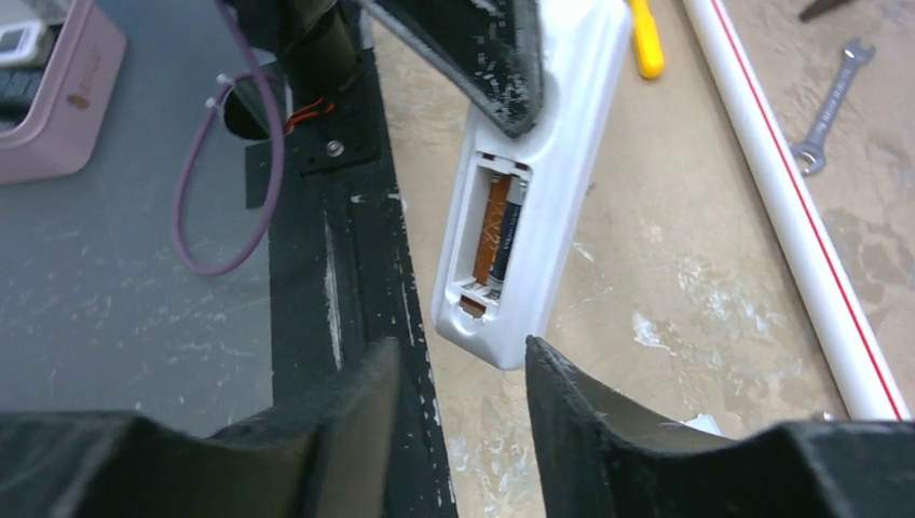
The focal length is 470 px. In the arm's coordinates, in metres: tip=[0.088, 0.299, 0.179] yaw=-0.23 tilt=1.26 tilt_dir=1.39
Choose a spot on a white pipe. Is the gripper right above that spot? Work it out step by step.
White pipe: pixel (862, 375)
Where the gripper would land: (502, 417)
Gap right in the image ≈ 0.196 m
Gap up in the image ≈ 0.013 m
Image right, in the arm's axes = (cos(yaw), sin(yaw)) = (cos(-0.23), sin(-0.23)) = (0.974, -0.228)
Image up, in the arm's axes = (-sin(yaw), cos(yaw)) = (0.228, 0.974)
Move = gap right * image right + gap up * image up = 0.196 * (0.974, -0.228) + 0.013 * (0.228, 0.974) = (0.194, -0.032) m
Goal = tip + move = (0.088, 0.299) + (0.194, -0.032) = (0.282, 0.267) m
Length of the move = sqrt(0.194^2 + (-0.032)^2) = 0.197 m
Lined up (within 0.02 m)? 0.197 >= 0.02, so no
